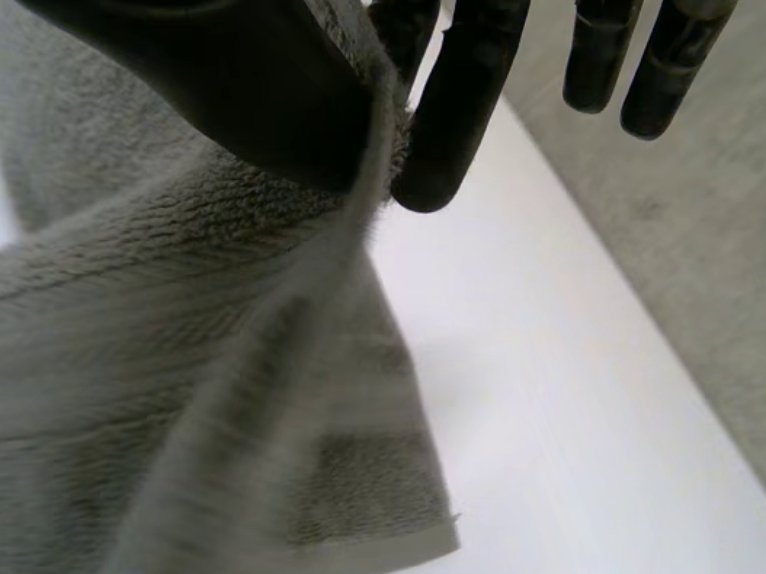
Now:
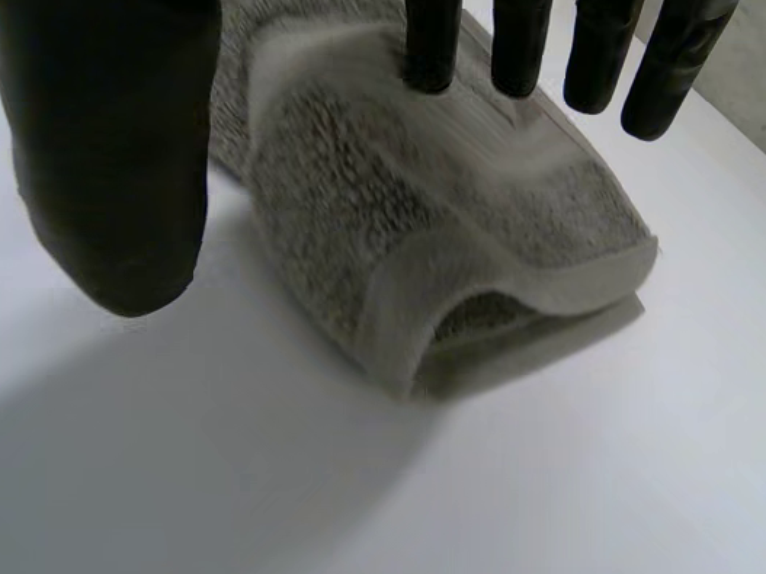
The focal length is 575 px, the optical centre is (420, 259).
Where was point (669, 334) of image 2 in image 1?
[510, 559]
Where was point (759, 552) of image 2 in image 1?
out of view
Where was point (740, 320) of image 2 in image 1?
[589, 558]
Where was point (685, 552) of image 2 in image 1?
out of view
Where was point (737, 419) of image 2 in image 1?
out of view
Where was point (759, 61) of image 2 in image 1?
[706, 308]
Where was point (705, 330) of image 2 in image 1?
[548, 562]
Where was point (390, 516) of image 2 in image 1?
out of view
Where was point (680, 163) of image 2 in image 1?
[596, 391]
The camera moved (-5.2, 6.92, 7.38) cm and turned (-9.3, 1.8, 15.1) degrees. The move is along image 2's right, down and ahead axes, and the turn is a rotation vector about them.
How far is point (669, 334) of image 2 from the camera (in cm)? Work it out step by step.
Match in image 1: (510, 559)
Lens distortion: small
With the camera's turn undone = (510, 559) rotated by (9.3, -1.8, -15.1) degrees = (545, 420)
Disparity in x = 545 - 669 = -124 px
Pixels from centre = 545 - 420 = 125 px
Depth = (focal length · move right - pixels from centre · move ahead) / disparity = (575 · (-5.2) - 125 · 7.38) / (-124) = (-2990 - 922.5) / (-124) = -3912.5 / (-124) = 31.6 cm
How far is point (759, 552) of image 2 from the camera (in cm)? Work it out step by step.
Match in image 1: out of view, so can't triangulate
Estimated depth ≈ 27.5 cm
